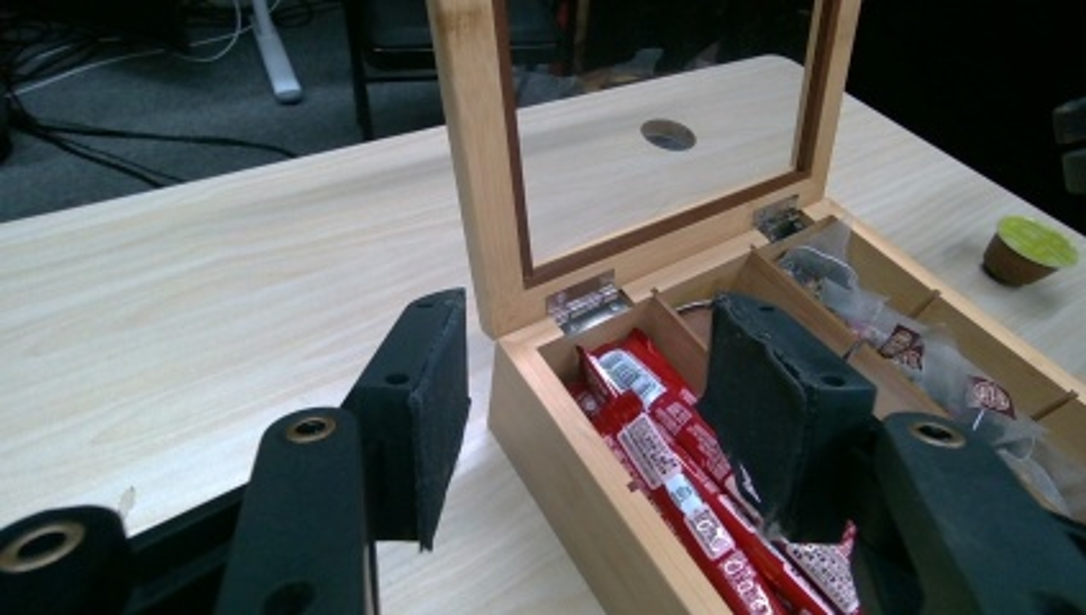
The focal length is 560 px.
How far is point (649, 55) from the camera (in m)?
0.231
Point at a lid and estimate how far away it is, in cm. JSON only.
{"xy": [613, 178], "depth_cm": 24.5}
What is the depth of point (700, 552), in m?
0.190
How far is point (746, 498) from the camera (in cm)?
20.1
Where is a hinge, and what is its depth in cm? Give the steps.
Location: (590, 301)
Endpoints: (578, 286), (595, 323)
Size in pixels = sqrt((595 - 578)**2 + (323 - 286)**2) = 41 px
Real size ~ 1.8 cm
Depth = focal length * real size / size in pixels = 560 * 1.8 / 41 = 24.6 cm
